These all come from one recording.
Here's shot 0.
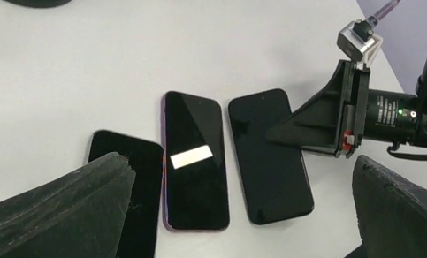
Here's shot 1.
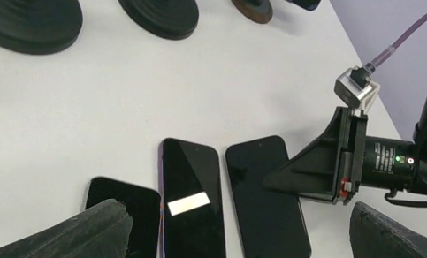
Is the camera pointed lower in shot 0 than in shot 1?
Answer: yes
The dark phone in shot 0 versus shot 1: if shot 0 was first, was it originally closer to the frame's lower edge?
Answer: no
